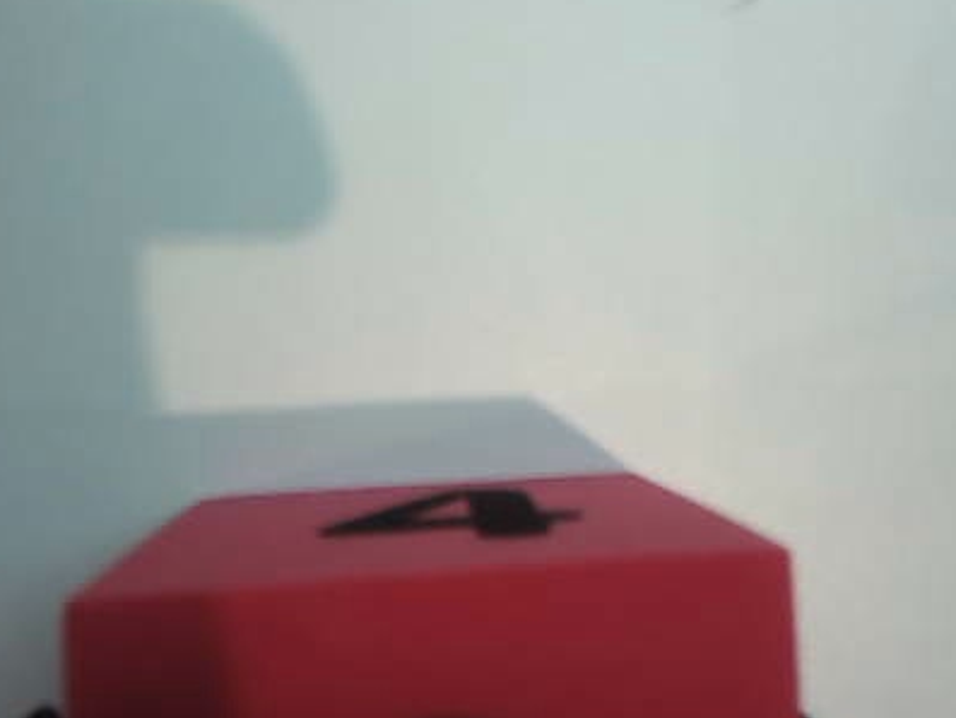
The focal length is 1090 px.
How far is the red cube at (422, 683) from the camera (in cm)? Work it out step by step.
Actual size ≈ 5.0 cm
Edge pixels: (68, 683), (795, 683)
Size in the image = 795 - 68 = 727 px
Depth = focal length * actual size / size in the image = 1090 * 5.0 / 727 = 7.5 cm
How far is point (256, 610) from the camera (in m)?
0.074
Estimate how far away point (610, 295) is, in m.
0.129
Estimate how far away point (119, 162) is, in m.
0.122
